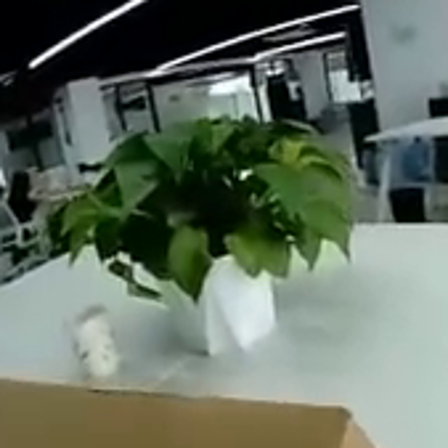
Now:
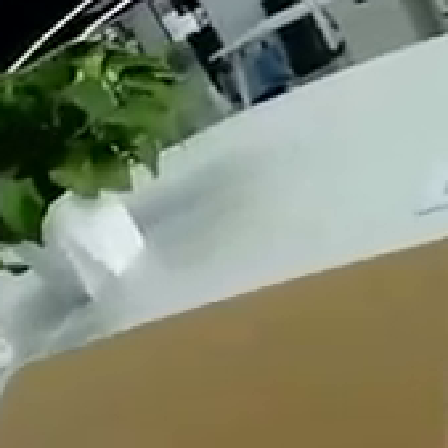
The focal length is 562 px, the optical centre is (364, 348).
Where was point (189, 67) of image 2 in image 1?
[338, 129]
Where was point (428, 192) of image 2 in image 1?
out of view
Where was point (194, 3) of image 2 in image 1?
[366, 75]
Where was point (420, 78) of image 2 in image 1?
out of view
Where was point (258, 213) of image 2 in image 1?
[393, 350]
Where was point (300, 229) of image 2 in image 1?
[431, 388]
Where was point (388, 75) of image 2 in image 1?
out of view
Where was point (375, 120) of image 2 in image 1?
out of view
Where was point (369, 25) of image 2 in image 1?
out of view
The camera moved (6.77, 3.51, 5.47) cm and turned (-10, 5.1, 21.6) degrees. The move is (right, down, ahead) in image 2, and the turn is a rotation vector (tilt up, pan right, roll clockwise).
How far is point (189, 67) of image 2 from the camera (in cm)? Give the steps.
In image 1: (338, 129)
Lens distortion: too large to triangulate
Depth by eye ≈ 502.8 cm
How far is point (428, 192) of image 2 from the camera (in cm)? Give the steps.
In image 1: out of view, so can't triangulate
Depth by eye ≈ 44.4 cm
